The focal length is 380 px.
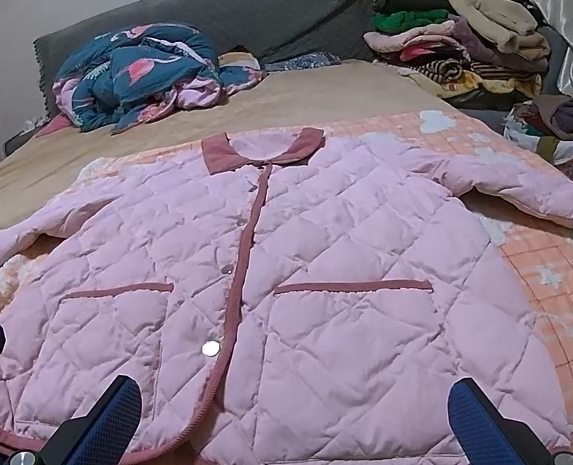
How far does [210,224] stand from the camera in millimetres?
465

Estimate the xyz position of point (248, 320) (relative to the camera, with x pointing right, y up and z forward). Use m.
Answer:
(-0.033, -0.075, 0.317)

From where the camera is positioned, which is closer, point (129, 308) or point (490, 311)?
point (490, 311)

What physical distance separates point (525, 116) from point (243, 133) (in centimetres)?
131.6

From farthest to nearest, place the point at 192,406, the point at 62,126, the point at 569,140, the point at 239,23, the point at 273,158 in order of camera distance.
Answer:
1. the point at 239,23
2. the point at 62,126
3. the point at 569,140
4. the point at 273,158
5. the point at 192,406

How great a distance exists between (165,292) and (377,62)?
1.975 m

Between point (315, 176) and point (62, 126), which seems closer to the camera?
point (315, 176)

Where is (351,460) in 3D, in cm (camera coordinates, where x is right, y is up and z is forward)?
(4.1, -14.6, 21.0)

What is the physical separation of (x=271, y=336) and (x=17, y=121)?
305.1cm

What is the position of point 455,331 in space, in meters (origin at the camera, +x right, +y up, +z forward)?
(0.134, -0.076, 0.271)

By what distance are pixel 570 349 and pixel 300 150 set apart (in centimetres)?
52.2

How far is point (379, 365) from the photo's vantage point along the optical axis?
0.257 m

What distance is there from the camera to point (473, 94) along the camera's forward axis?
5.200 ft

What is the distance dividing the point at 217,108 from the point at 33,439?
1.215 m

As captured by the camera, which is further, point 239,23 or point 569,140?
point 239,23

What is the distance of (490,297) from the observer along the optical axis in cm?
29.1

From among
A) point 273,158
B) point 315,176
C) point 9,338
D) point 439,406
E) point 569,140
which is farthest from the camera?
point 569,140

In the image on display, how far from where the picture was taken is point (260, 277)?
360 millimetres

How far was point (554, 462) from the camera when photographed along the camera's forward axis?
2.25 inches

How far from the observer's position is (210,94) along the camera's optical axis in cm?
130.0

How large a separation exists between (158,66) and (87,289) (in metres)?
1.212

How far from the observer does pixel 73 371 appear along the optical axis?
28.2cm

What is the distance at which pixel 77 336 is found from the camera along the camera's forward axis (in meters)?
0.314
